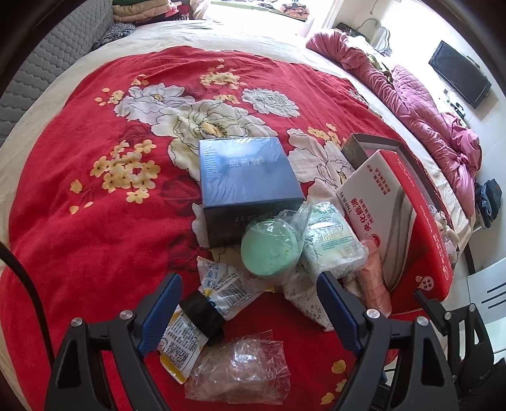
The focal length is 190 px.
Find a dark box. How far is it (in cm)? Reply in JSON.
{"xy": [248, 180], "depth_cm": 13.9}
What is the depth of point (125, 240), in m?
0.15
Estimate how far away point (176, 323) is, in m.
0.12
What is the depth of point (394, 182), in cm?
15.4
